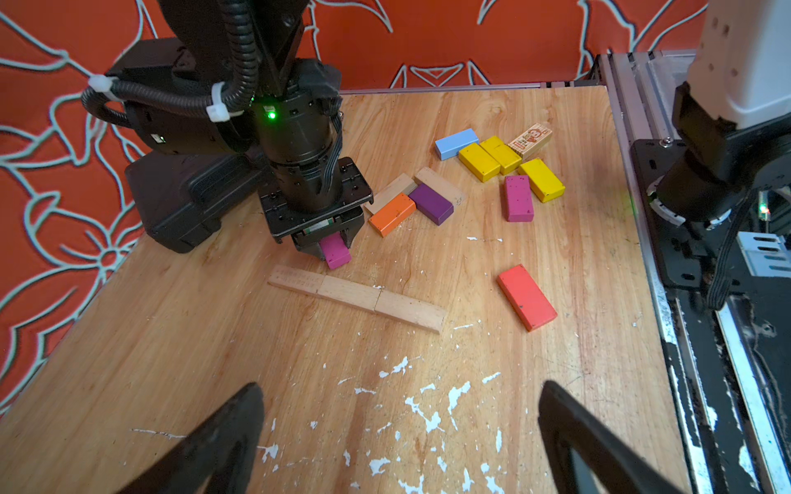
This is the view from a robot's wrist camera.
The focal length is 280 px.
Query: Which is nearer to bumping into the top border of the picture: the red block @ [534, 309] or the light blue block @ [454, 143]?
Result: the light blue block
Query: Nudging the light blue block @ [454, 143] sideways with fingers on its left side in the camera's view: away from the gripper or toward the gripper?
Result: away from the gripper
Query: If the photo is trimmed a little at a time from the bottom, which of the red block @ [534, 309] or the light blue block @ [454, 143] gets cut off first?
Result: the red block
Query: Rebuilding this photo as paper cutout layers, should the light blue block @ [454, 143] be placed behind the red block @ [534, 309]?
Result: yes
